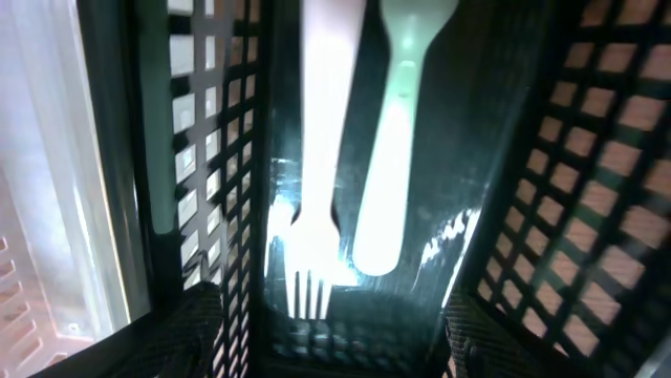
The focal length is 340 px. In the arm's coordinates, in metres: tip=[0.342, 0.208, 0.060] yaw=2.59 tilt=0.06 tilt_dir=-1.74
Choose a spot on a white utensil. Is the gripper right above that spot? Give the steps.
White utensil: pixel (322, 240)
Spot straight below the gripper: (336, 210)
Gap right in the image ≈ -0.007 m
Gap up in the image ≈ -0.016 m
Image right, in the arm's axes = (cos(yaw), sin(yaw)) = (cos(2.59), sin(2.59)) = (-0.852, 0.524)
Image up, in the arm's axes = (-sin(yaw), cos(yaw)) = (-0.524, -0.852)
Move = gap right · image right + gap up · image up = -0.007 · (-0.852, 0.524) + (-0.016) · (-0.524, -0.852) = (0.014, 0.010) m
Goal = tip + move = (0.342, 0.208) + (0.014, 0.010) = (0.356, 0.218) m
Length of the move = √(0.014² + 0.010²) = 0.017 m
Lined up (within 0.02 m)? 0.017 < 0.02, so yes
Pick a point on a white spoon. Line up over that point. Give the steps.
White spoon: pixel (415, 19)
Spot straight below the gripper: (336, 210)
Gap right in the image ≈ 0.028 m
Gap up in the image ≈ 0.078 m
Image right, in the arm's axes = (cos(yaw), sin(yaw)) = (cos(2.59), sin(2.59)) = (-0.852, 0.524)
Image up, in the arm's axes = (-sin(yaw), cos(yaw)) = (-0.524, -0.852)
Move = gap right · image right + gap up · image up = 0.028 · (-0.852, 0.524) + 0.078 · (-0.524, -0.852) = (-0.065, -0.052) m
Goal = tip + move = (0.342, 0.208) + (-0.065, -0.052) = (0.277, 0.156) m
Length of the move = √((-0.065)² + (-0.052)²) = 0.083 m
Already lined up (within 0.02 m)? 0.083 ≥ 0.02, so no
